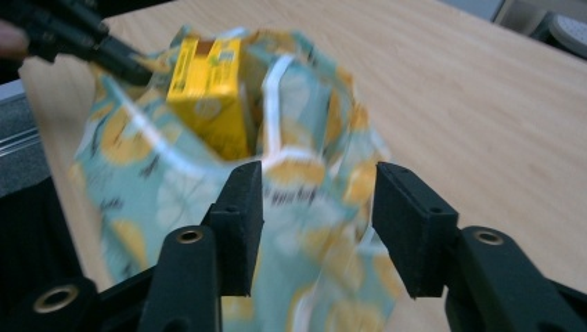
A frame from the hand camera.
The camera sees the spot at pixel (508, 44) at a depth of 419 mm.
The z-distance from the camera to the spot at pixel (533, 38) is 1564 mm.
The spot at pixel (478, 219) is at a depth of 243 mm.
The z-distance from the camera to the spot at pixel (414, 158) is 283 mm.
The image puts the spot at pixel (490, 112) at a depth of 326 mm.
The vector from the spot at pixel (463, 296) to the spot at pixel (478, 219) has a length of 208 mm.
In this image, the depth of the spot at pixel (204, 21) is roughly 445 mm.
